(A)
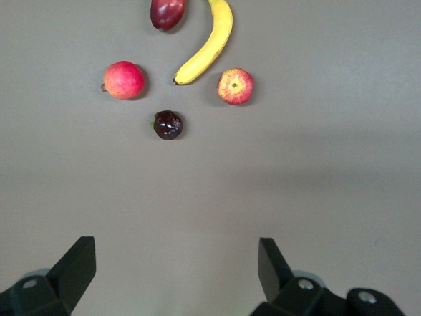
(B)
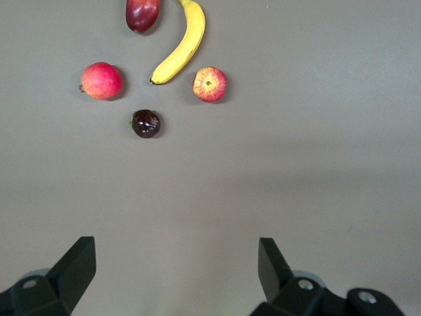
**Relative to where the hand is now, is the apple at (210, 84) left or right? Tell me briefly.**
Should be right.

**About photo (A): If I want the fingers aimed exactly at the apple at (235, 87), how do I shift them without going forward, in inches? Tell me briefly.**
Roughly 3.4 inches to the right and 5.5 inches up.

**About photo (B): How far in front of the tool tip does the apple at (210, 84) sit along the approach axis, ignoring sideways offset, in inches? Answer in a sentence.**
That'd be 15.2 inches.

